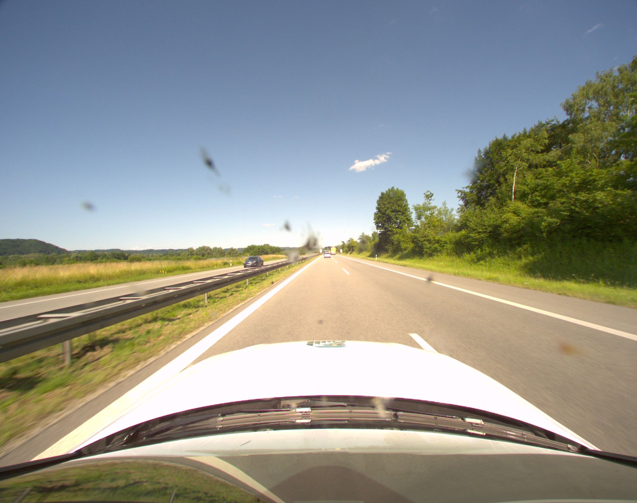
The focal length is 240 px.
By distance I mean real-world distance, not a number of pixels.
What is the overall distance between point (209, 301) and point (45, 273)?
19790mm

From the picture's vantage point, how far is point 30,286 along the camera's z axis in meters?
15.9

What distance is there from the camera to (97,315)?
3.58m

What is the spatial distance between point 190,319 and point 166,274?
23023mm

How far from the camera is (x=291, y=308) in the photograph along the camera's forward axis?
6440 millimetres

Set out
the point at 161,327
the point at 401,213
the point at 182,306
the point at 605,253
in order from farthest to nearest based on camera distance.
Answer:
the point at 401,213, the point at 605,253, the point at 182,306, the point at 161,327

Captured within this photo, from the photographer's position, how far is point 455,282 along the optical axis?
1105 centimetres

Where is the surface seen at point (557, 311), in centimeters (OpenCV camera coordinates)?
(563, 145, 571)

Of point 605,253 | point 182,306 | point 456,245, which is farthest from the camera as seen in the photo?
point 456,245

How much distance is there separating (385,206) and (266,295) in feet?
131

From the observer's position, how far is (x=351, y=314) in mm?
5729

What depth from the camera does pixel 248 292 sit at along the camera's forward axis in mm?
8826

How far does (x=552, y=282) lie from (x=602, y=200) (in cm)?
581

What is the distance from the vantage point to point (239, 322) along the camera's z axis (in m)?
5.19

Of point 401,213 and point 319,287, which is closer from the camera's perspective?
point 319,287

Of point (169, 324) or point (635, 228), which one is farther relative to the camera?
point (635, 228)

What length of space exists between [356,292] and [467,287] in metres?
4.46

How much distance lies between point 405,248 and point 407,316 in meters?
34.4

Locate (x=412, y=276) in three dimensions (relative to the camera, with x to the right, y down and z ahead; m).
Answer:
(5.13, 1.52, 13.73)

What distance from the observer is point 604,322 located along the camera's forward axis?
4820 mm

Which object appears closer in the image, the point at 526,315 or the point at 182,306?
the point at 526,315

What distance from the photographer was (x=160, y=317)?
5.67 metres

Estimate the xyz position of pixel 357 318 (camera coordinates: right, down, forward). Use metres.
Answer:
(0.80, 1.53, 5.42)
